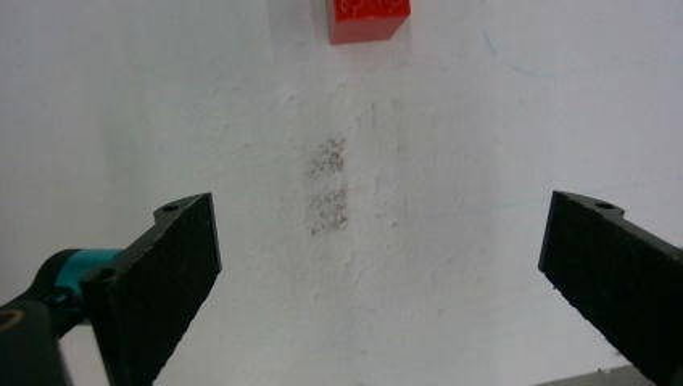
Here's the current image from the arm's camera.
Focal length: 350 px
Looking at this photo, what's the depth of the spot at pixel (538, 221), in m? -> Close to 0.206 metres.
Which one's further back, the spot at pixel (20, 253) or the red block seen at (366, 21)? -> The spot at pixel (20, 253), I'd say.
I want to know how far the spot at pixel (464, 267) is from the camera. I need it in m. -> 0.206 metres from the camera.
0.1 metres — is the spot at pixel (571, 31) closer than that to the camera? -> No
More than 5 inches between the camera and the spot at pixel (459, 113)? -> Yes
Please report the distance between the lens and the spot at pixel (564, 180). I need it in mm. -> Around 204 millimetres.
